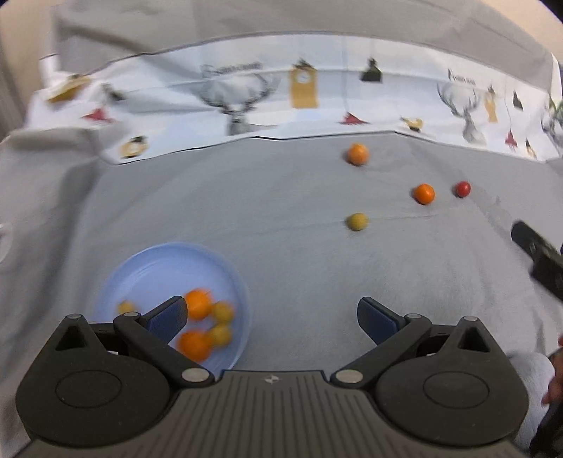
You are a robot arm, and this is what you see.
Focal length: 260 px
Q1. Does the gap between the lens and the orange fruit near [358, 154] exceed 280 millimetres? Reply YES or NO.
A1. YES

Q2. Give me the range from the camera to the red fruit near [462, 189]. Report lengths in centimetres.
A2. 40.7 centimetres

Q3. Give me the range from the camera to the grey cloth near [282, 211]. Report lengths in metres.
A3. 0.396 metres

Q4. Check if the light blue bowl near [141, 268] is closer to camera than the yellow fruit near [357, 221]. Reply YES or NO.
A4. YES

